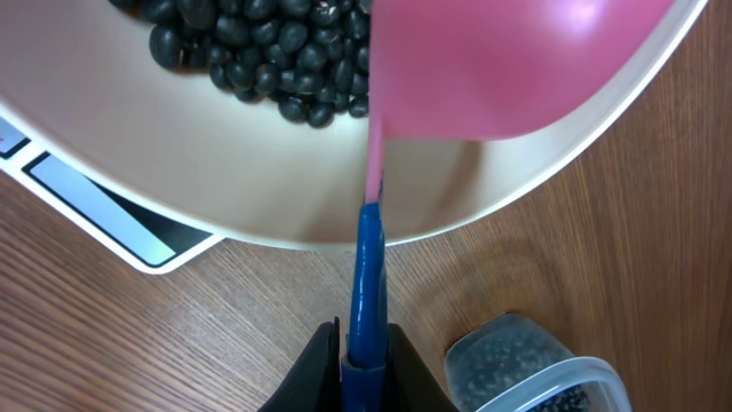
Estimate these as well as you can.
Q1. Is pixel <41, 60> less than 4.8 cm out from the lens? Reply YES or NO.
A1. NO

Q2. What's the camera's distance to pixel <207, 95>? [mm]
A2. around 120 mm

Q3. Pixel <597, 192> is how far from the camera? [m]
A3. around 0.255 m

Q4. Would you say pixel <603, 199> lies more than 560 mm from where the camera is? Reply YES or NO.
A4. NO

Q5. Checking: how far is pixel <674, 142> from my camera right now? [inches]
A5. around 9.9 in

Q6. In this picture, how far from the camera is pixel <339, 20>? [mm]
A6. around 113 mm

